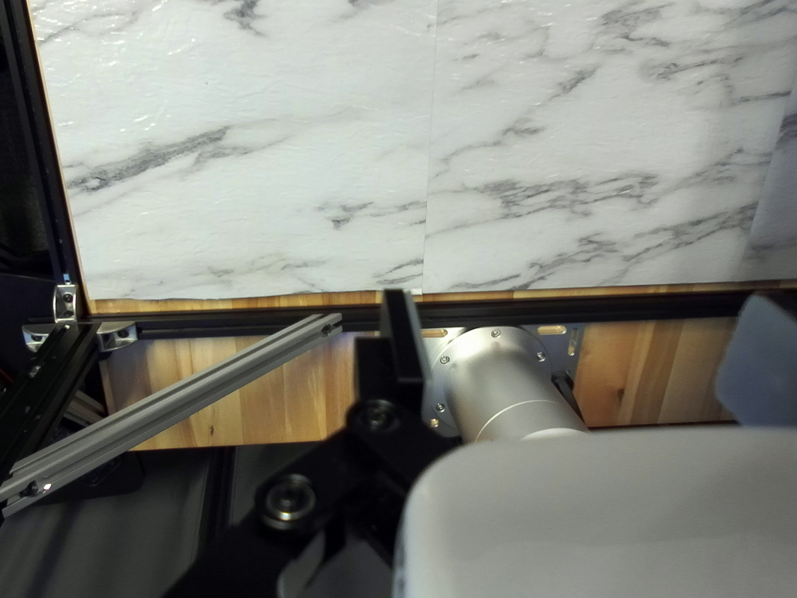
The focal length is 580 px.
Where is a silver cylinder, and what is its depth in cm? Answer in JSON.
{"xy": [507, 403], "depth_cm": 46.4}
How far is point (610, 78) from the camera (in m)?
0.482
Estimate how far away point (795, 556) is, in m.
0.061
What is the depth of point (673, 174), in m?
0.520
